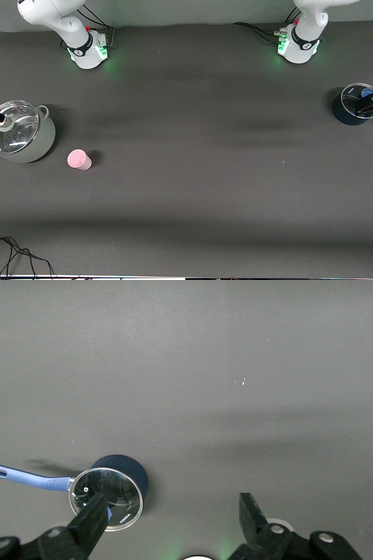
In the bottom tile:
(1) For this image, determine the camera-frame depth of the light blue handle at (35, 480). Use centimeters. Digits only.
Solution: 50.4
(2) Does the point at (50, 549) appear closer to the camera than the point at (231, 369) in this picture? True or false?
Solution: true
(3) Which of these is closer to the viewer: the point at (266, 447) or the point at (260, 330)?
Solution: point at (260, 330)
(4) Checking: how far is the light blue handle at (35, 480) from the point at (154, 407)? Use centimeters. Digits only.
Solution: 31.3
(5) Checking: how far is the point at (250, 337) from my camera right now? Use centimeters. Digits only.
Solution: 48.5
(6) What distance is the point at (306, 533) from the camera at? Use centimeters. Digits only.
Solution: 61.5
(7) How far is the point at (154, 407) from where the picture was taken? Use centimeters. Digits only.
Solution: 53.6
